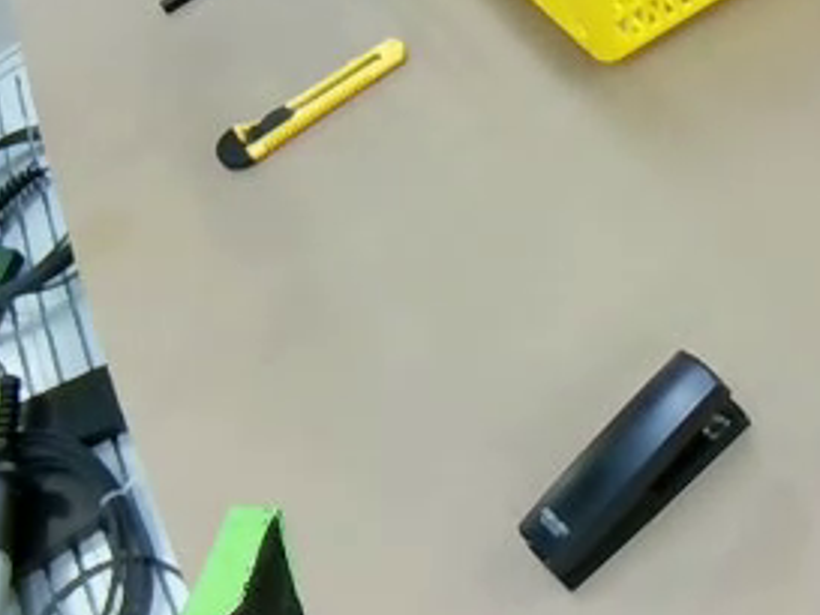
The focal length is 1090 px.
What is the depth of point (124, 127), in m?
0.758
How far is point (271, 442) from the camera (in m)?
0.566
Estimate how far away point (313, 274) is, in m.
0.633
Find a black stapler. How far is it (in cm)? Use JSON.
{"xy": [683, 418], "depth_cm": 47.3}
